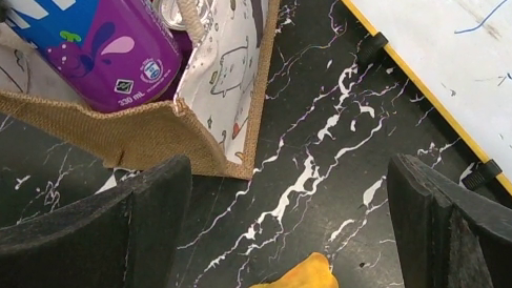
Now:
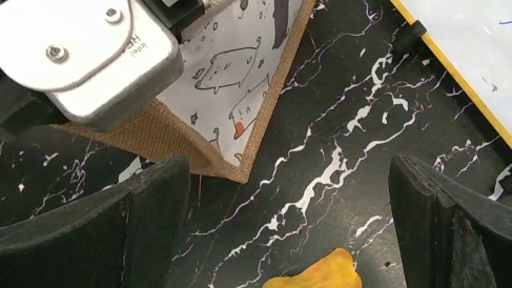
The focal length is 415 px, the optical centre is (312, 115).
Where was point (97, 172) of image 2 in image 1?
[71, 193]
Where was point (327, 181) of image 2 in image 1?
[301, 189]
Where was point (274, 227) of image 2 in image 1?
[252, 236]
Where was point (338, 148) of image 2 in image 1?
[309, 157]
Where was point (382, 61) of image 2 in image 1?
[348, 71]
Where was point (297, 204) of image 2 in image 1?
[272, 212]
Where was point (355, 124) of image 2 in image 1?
[325, 133]
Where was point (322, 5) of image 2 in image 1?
[288, 20]
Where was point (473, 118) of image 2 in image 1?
[435, 122]
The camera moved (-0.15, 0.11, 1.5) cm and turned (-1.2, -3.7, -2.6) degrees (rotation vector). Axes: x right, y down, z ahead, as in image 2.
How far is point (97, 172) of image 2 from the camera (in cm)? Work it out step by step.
Same point in image 1: (71, 193)
Lens distortion: small
Without the rotation = (71, 193) rotated by (1.2, 3.7, 2.6) degrees = (103, 172)
Shift in x = 103 - 97 = 6 px, too small to triangulate
Estimated depth ≈ 37.4 cm
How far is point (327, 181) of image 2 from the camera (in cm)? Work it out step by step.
Same point in image 1: (301, 189)
Lens distortion: small
Without the rotation = (301, 189) rotated by (1.2, 3.7, 2.6) degrees = (325, 180)
Shift in x = 325 - 327 = -2 px, too small to triangulate
Estimated depth ≈ 35.1 cm
